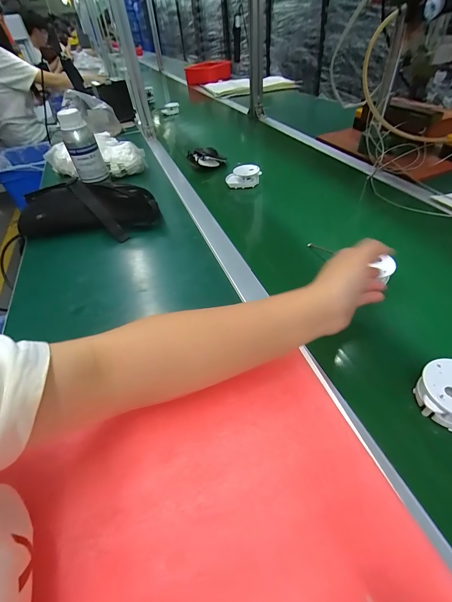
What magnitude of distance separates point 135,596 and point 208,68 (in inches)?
88.74

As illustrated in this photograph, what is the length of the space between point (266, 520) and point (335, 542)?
0.051 metres

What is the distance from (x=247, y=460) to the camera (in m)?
0.255

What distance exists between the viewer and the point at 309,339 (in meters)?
0.288

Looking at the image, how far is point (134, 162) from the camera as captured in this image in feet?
2.511

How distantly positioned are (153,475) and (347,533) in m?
0.162

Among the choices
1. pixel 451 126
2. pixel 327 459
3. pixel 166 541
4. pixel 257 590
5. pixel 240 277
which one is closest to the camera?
pixel 257 590

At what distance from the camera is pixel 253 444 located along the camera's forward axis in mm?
263

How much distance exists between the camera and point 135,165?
77.2cm

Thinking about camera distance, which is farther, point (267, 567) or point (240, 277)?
point (240, 277)

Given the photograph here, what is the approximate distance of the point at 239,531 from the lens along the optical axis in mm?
219

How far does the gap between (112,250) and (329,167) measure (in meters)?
0.666

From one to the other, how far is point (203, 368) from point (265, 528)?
13.5 centimetres

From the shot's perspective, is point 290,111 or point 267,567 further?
point 290,111

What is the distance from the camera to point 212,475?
250 mm

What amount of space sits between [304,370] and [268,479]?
0.110m

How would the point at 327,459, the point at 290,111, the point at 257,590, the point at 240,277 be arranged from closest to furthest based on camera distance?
the point at 257,590, the point at 327,459, the point at 240,277, the point at 290,111

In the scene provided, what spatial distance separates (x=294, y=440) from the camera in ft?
0.852

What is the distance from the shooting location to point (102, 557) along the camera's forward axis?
0.723 ft

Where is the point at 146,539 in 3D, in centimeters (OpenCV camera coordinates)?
(-6.3, 18.9, 22.3)

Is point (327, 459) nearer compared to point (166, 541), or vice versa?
point (166, 541)

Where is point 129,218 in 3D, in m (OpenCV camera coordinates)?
(-0.206, -0.176, 0.598)

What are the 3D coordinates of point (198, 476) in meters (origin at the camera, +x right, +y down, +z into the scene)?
(-0.024, 0.156, 0.250)
